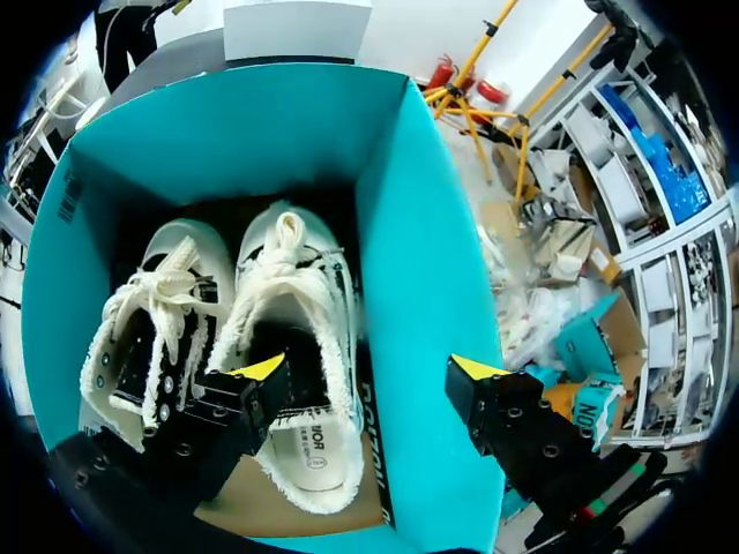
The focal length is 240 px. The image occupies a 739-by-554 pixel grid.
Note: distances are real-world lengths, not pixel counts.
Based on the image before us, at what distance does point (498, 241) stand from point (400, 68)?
140.8cm

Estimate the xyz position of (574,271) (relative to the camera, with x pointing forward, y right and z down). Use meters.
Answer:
(1.016, 1.142, -0.015)

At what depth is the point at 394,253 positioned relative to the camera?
160mm

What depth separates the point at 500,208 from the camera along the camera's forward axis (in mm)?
1327

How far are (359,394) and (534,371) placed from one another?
115.1 centimetres

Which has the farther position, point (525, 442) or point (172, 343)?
point (172, 343)

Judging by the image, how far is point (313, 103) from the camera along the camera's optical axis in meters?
0.137

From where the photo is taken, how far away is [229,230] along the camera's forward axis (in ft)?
0.691

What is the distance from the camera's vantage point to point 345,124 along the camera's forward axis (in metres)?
0.161

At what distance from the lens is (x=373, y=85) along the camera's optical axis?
13.0 centimetres

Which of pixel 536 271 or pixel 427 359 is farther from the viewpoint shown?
pixel 536 271

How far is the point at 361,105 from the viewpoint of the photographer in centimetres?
14.5

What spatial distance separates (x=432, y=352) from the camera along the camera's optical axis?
0.400 feet

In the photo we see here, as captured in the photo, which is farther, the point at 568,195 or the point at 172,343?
the point at 568,195

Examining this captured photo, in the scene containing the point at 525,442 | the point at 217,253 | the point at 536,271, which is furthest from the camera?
the point at 536,271

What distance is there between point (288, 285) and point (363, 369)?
110 mm

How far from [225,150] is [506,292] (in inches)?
50.36

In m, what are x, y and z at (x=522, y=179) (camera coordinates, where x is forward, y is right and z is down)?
(1.379, 1.064, -0.666)

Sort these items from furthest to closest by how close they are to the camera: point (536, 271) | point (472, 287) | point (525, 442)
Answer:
1. point (536, 271)
2. point (472, 287)
3. point (525, 442)

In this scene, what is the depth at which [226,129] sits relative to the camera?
137 millimetres

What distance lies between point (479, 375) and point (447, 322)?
0.112 ft

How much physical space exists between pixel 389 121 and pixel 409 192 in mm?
67

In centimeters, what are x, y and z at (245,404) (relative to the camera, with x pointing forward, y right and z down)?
(6.3, -4.0, 4.2)
